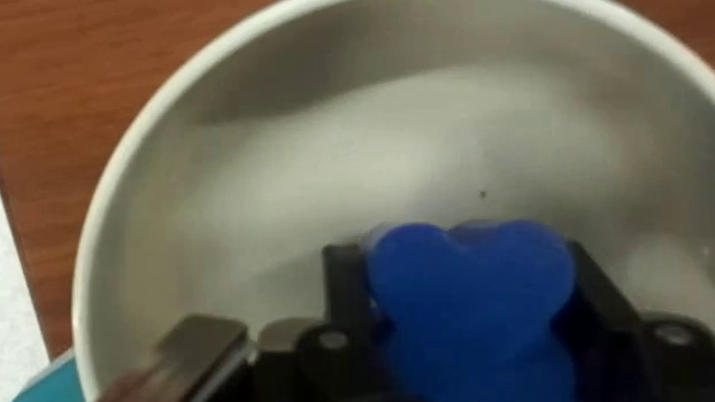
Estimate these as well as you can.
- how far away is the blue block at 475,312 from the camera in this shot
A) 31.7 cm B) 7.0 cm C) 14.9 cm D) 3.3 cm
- C
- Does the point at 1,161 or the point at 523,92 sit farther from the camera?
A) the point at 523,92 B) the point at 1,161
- B
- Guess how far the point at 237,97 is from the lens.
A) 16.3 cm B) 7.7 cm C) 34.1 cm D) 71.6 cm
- A
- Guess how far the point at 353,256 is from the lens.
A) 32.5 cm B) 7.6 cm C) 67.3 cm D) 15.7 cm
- D
